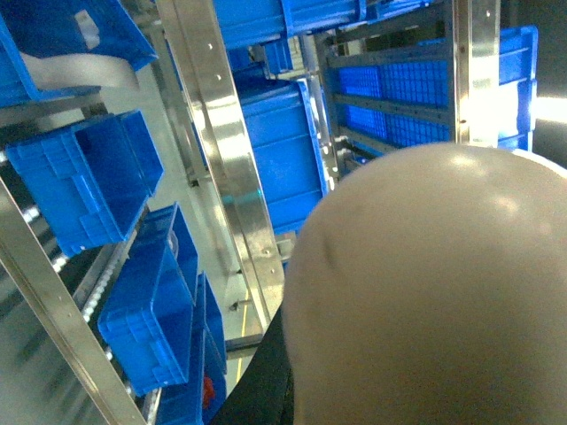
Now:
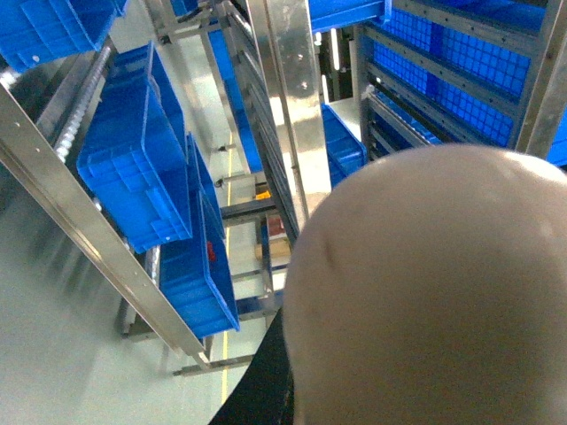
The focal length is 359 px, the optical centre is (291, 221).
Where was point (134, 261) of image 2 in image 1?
[132, 405]
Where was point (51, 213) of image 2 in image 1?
[70, 363]
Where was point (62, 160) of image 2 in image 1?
[86, 320]
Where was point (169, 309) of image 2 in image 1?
out of view
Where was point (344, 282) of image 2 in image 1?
on the gripper
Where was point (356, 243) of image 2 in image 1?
on the gripper
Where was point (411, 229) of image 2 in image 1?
on the gripper
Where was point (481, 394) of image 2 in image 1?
on the gripper
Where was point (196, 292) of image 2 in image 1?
out of view
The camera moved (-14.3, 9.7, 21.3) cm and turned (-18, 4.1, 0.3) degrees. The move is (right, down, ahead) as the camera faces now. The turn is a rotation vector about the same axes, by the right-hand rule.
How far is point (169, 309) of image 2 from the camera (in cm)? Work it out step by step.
Same point in image 1: out of view, so can't triangulate
Estimated depth ≈ 104.7 cm
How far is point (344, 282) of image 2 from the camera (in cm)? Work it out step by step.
Same point in image 1: it moves with the camera, so can't triangulate
Estimated depth ≈ 6.7 cm
